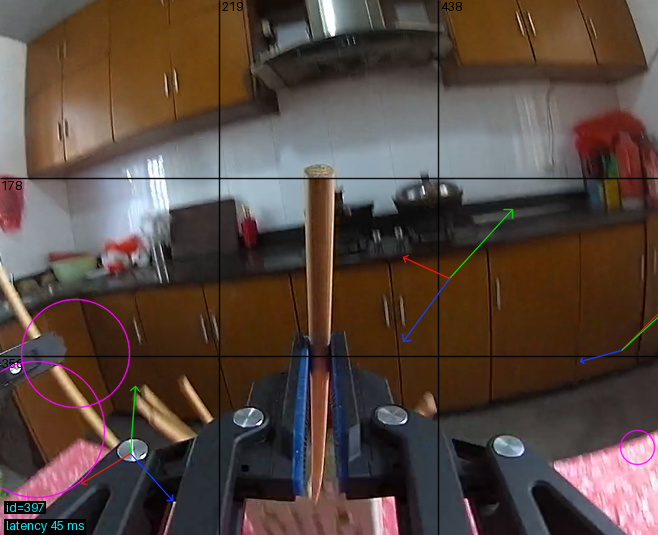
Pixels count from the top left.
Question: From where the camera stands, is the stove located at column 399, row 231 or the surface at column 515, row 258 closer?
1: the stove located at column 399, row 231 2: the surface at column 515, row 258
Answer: 2: the surface at column 515, row 258

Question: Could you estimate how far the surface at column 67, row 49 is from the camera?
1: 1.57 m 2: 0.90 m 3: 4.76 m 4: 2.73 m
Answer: 1: 1.57 m

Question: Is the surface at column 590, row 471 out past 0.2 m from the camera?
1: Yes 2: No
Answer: 1: Yes

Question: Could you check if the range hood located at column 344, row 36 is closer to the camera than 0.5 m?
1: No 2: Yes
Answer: 1: No

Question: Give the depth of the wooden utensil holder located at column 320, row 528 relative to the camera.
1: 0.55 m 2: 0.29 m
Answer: 2: 0.29 m

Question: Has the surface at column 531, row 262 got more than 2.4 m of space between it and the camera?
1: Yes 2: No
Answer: 2: No

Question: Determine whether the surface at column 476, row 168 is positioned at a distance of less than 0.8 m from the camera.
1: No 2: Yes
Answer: 1: No

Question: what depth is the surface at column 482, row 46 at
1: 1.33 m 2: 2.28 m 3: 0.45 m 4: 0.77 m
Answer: 1: 1.33 m

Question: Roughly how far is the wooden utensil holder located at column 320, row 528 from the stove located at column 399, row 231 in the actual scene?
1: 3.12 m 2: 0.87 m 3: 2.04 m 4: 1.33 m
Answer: 4: 1.33 m

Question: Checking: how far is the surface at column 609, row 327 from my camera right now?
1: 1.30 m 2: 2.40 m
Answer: 1: 1.30 m

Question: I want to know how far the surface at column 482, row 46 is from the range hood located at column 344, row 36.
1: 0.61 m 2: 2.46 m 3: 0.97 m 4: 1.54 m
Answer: 1: 0.61 m

